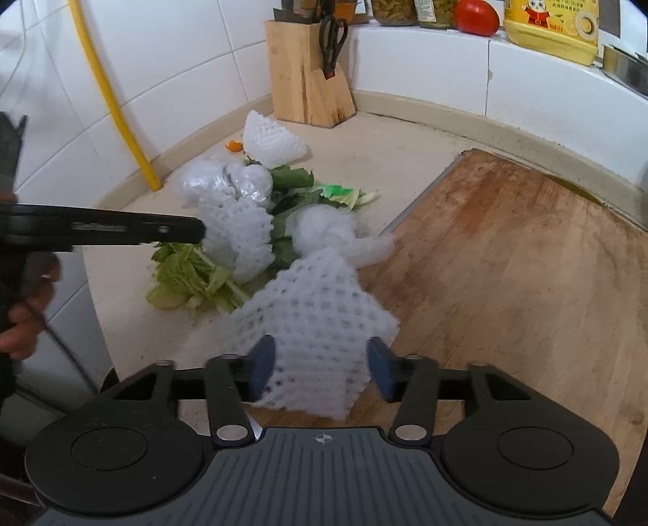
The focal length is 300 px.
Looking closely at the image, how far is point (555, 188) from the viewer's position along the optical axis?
0.263m

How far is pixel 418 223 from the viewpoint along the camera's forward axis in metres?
0.263

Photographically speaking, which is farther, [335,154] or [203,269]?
[335,154]

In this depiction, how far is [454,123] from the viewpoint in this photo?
0.392 metres

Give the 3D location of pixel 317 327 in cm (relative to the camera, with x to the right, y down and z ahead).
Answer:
(-0.4, 2.5, 14.2)

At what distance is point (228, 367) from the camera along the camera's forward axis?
3.42 inches

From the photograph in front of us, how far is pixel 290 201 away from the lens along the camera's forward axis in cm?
32.3

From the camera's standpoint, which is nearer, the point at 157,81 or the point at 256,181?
the point at 256,181

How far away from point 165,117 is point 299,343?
51.5 centimetres

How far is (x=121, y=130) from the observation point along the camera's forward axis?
37.6 cm

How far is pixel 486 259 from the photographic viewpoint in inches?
8.88

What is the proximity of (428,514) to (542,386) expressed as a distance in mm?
180

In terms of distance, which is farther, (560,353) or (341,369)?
(560,353)

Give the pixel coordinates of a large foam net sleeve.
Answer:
[320, 316]

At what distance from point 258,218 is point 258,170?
0.243ft

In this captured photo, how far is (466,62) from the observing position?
1.031 feet

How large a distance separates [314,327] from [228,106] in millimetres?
556

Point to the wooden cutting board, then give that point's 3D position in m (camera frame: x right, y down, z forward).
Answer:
(506,259), at (0.153, -0.014, 0.221)

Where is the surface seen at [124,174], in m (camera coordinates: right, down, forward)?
(-0.361, -0.182, 0.430)
